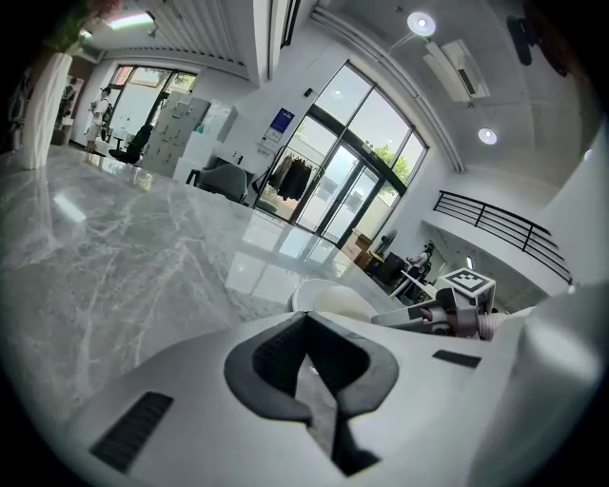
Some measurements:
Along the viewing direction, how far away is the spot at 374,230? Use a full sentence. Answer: From the lens, the spot at 374,230 is about 4.00 m away.
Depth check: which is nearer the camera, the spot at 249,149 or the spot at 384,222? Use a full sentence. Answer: Measured from the camera, the closer of the spot at 249,149 and the spot at 384,222 is the spot at 249,149.
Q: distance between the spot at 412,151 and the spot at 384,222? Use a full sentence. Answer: The 3D distance between the spot at 412,151 and the spot at 384,222 comes to 2.33 m.
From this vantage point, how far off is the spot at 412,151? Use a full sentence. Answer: The range from the camera to the spot at 412,151 is 3.22 m.
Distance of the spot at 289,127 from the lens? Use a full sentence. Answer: The distance from the camera to the spot at 289,127 is 2.37 m.
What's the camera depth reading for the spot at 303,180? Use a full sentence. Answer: Seen from the camera, the spot at 303,180 lies at a depth of 2.64 m.
